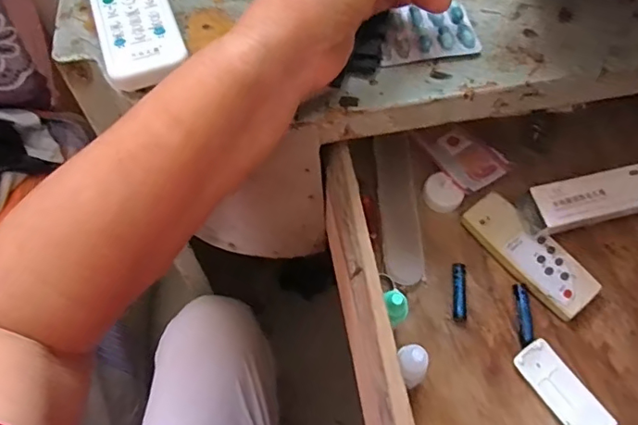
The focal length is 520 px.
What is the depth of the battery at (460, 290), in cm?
37.8
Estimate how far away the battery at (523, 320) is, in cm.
36.8
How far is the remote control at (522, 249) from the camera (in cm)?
38.6
